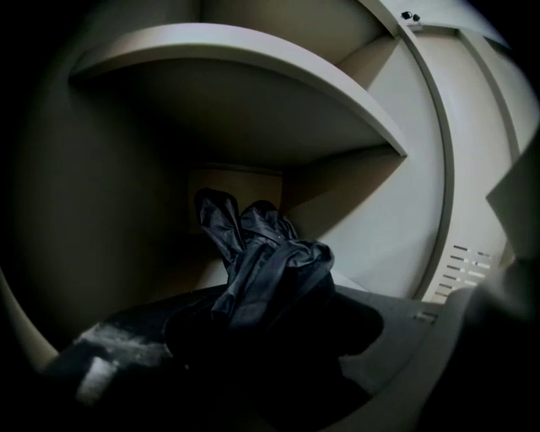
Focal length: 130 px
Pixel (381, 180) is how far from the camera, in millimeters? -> 142 millimeters or so.
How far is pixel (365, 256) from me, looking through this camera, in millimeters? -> The camera is 165 millimeters from pixel (365, 256).
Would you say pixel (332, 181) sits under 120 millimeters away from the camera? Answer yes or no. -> No
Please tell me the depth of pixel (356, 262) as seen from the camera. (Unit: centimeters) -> That's 18 centimeters.
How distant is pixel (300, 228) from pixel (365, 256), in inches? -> About 7 inches apart.
